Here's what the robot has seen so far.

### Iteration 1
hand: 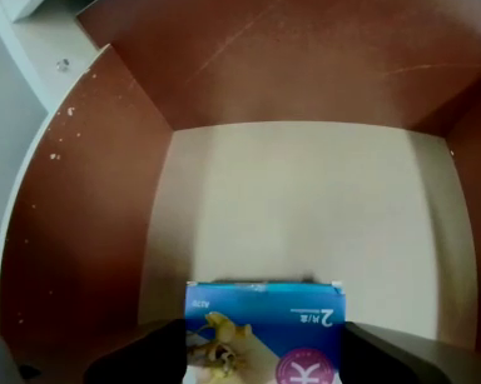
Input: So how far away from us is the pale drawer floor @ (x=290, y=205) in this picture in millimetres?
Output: 134 mm
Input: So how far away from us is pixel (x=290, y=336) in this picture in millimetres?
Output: 66 mm

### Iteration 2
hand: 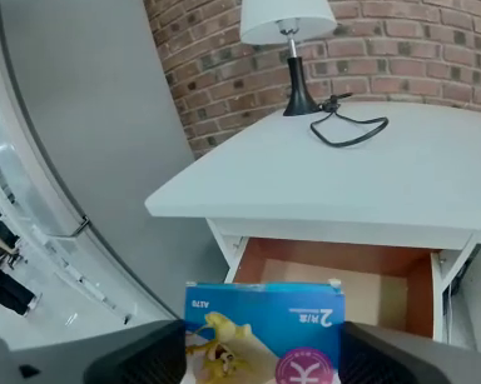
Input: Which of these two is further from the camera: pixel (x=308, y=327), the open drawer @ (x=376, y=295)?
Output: the open drawer @ (x=376, y=295)

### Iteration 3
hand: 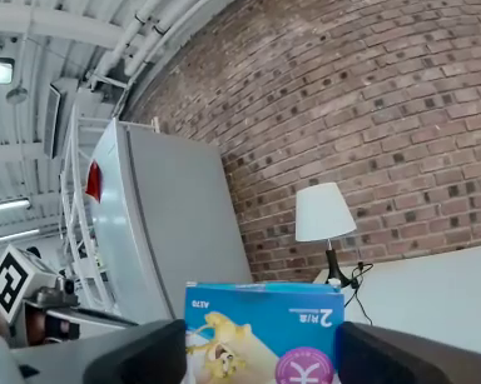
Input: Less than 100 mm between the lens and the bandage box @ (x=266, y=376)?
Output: yep
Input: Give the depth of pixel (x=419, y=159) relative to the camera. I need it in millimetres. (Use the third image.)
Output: 554 mm
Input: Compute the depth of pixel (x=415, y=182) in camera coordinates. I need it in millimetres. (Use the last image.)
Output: 565 mm
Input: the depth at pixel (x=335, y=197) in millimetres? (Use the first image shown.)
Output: 129 mm
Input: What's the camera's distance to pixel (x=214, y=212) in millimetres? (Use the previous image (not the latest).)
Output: 158 mm
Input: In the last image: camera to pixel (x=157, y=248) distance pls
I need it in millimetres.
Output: 616 mm
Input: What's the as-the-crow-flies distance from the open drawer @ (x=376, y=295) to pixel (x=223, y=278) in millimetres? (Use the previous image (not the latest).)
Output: 841 mm
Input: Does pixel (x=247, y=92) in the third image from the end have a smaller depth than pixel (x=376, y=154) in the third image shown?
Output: yep
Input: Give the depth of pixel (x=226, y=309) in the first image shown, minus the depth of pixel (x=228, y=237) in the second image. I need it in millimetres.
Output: -206 mm
